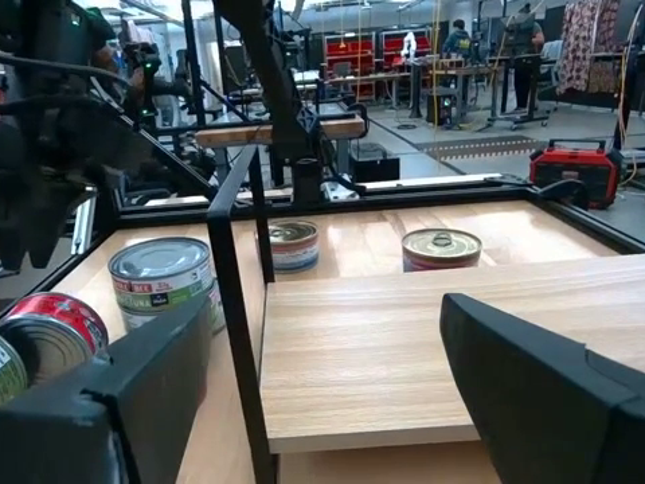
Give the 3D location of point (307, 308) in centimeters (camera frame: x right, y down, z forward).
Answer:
(-1.3, 5.5, 36.1)

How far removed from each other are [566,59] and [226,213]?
4503 millimetres

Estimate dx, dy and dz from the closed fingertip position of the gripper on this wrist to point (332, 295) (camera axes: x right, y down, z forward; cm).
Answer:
(0.7, 2.7, 27.1)

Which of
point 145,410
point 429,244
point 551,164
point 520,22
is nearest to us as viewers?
point 145,410

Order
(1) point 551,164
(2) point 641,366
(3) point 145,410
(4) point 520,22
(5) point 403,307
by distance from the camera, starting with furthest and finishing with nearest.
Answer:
(4) point 520,22 → (1) point 551,164 → (5) point 403,307 → (2) point 641,366 → (3) point 145,410

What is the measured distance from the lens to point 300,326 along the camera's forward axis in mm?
335

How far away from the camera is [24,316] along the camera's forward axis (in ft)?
1.029

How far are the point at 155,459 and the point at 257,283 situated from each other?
42.4 cm

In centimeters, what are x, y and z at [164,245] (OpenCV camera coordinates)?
(-14.4, 0.3, 38.8)

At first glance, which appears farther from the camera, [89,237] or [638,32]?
[638,32]

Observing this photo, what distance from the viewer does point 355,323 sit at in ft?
1.116

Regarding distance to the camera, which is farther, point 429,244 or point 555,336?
point 429,244

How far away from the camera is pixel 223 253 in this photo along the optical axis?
0.681 ft

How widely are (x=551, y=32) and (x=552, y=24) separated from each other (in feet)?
0.213

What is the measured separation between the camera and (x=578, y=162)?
330.0 cm

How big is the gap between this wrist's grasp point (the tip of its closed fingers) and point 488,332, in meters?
0.038

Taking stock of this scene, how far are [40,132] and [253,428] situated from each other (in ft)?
0.824

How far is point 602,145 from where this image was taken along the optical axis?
11.239ft

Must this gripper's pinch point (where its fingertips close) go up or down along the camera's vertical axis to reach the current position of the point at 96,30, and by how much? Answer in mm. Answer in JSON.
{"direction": "up", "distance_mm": 190}

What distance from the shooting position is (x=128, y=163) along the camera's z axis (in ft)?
1.167

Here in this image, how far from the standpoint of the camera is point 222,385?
33.6 centimetres

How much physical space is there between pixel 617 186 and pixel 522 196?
128.40 inches

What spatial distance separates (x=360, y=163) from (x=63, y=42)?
2.102 m

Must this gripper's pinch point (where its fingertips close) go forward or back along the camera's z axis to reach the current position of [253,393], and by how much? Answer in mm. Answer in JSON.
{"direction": "forward", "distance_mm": 126}

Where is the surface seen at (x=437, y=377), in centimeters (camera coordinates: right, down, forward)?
(7.1, 8.5, 28.2)

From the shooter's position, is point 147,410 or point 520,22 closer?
point 147,410

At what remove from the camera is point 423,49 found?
13.271ft
